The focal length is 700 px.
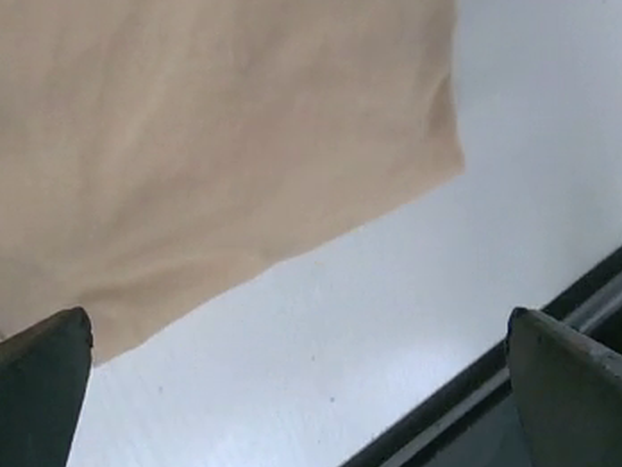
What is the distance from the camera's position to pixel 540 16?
0.426 metres

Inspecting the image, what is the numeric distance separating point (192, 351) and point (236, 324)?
25 millimetres

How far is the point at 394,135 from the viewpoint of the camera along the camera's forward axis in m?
0.362

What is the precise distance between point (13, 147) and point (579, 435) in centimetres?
19.9

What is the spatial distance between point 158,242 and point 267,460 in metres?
0.134

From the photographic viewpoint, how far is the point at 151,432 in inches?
12.00

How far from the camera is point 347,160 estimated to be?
0.344 metres

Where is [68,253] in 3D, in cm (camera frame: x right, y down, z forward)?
(-8.9, 0.7, 25.6)

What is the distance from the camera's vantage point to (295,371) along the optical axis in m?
0.350

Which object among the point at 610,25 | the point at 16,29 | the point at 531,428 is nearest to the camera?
the point at 531,428

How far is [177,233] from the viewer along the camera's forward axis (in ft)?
0.950

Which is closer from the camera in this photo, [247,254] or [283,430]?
[247,254]

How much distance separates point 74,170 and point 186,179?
5.0 cm

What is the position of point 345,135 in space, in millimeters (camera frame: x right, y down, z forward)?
(17, -47, 341)

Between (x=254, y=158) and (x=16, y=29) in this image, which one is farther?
(x=254, y=158)

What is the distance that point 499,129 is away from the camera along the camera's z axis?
0.418 meters

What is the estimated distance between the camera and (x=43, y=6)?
0.238 m

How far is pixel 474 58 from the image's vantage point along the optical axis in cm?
39.4

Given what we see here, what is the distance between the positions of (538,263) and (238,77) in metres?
0.264

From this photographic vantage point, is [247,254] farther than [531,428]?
Yes

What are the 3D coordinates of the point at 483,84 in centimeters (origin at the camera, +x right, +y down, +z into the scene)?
(9.9, -8.5, 40.3)

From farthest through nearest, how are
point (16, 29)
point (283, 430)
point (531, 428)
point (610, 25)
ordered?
point (610, 25), point (283, 430), point (16, 29), point (531, 428)

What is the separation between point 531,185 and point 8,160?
0.323 m
